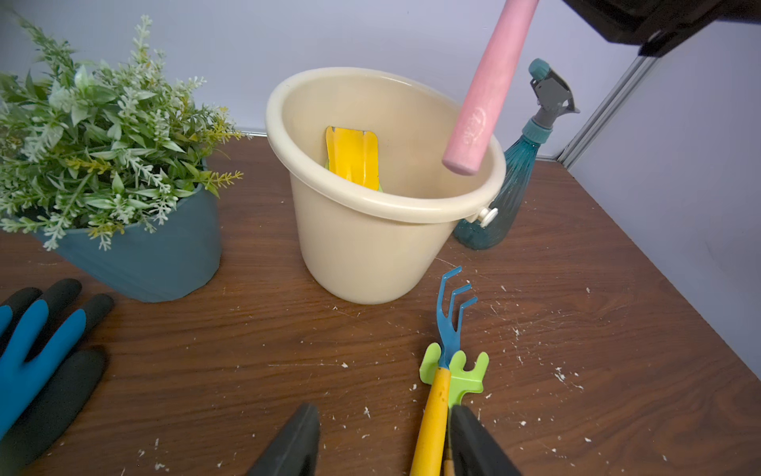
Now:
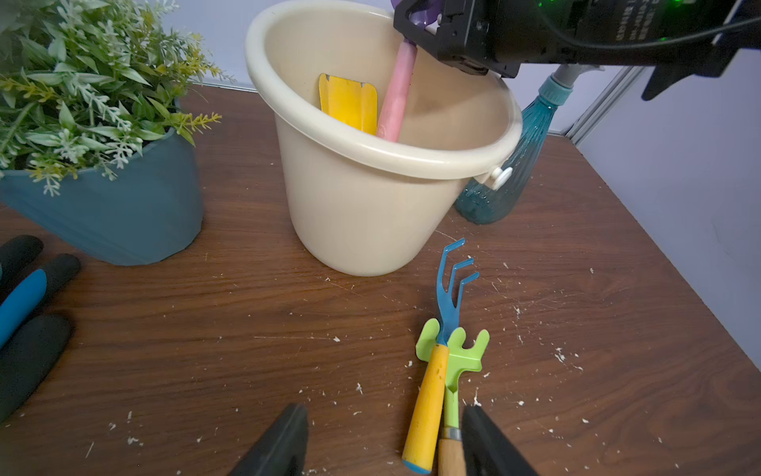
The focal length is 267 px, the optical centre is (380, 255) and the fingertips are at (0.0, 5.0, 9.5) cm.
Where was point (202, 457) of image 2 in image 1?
out of view
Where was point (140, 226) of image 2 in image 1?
[169, 268]
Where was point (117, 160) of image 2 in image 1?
[159, 217]
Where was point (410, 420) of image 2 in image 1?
[415, 441]
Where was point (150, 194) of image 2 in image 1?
[179, 240]
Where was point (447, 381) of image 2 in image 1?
[450, 402]
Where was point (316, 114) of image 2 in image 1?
[325, 173]
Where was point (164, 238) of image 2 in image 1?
[187, 276]
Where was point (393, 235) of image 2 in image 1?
[394, 268]
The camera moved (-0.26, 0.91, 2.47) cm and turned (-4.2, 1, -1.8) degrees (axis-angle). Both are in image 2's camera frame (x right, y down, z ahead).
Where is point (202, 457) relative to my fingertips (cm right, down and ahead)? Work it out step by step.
Match in image 1: out of view, so can't triangulate
Estimated depth ≈ 20.1 cm
Right of the camera ≈ -13.5 cm
Down from the camera ≈ 14.2 cm
Offset = (right, down, depth) − fingertips = (-13.5, 14.2, 20.1) − (0.0, 5.0, 9.5) = (-13.5, 9.2, 10.6) cm
Between the fingers? no
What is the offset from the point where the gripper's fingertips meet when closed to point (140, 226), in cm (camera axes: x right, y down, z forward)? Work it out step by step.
Match in image 1: (169, 268)
Lens distortion: small
With the camera's turn undone = (169, 268) rotated by (4.2, -1, 1.8) degrees = (161, 242)
Shift in x = 161 − 140 = 21 px
Pixels from centre = 161 − 380 = -219 px
Depth = (focal length × move right − pixels from centre × move ahead) / shift = (267 × (-0.26) − (-219) × 2.47) / 21 = (-69.42 − (-540.93)) / 21 = 471.51 / 21 = 22.5 cm
Right of the camera ≈ -20.3 cm
Down from the camera ≈ -2.3 cm
Offset = (right, down, depth) − fingertips = (-20.3, -2.3, 22.5) − (0.0, 5.0, 9.5) = (-20.3, -7.3, 13.0) cm
Between the fingers? no
